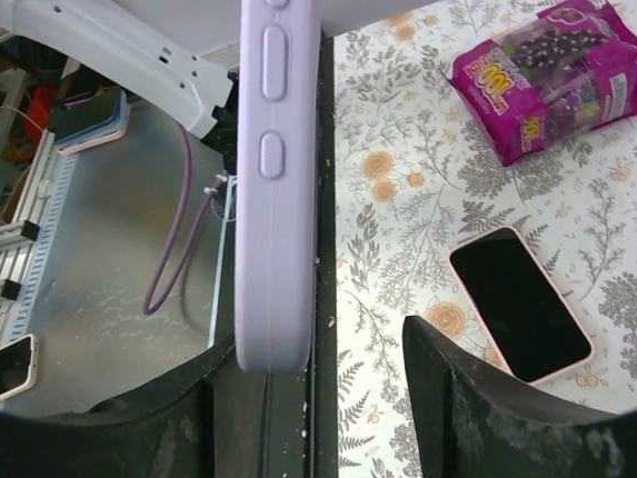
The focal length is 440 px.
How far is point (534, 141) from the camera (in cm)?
43.8
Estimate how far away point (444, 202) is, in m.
0.482
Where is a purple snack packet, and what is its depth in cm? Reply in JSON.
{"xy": [571, 72], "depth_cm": 40.1}
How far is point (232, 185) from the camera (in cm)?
61.1
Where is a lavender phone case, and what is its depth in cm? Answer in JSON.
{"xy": [280, 36], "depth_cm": 6.6}
